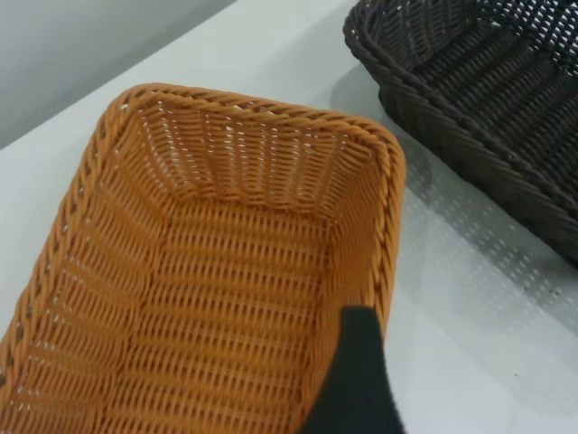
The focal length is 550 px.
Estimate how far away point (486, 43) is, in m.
0.478
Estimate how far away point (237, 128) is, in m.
0.361
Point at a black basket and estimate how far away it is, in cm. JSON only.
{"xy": [488, 99], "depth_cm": 45.2}
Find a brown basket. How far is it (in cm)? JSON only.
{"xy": [226, 289], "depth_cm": 38.1}
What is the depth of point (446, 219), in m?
0.411
